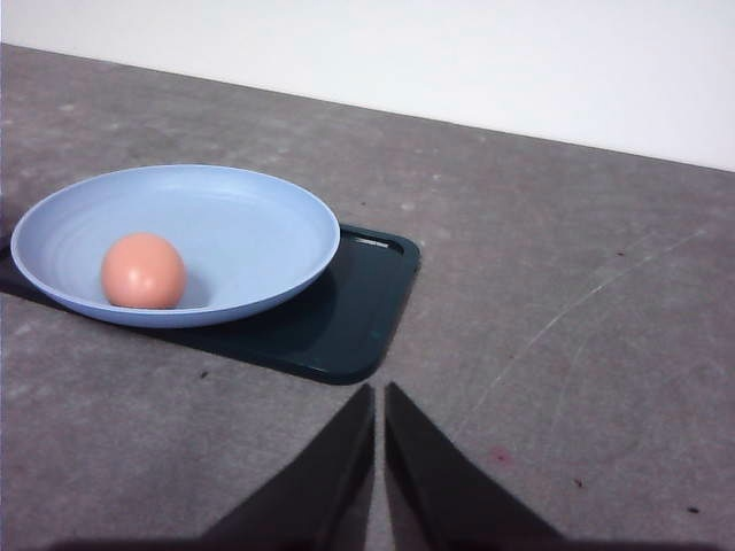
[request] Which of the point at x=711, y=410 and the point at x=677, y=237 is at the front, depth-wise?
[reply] point at x=711, y=410
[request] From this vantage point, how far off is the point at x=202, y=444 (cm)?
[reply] 24.3
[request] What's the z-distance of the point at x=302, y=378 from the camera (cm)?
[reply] 28.6
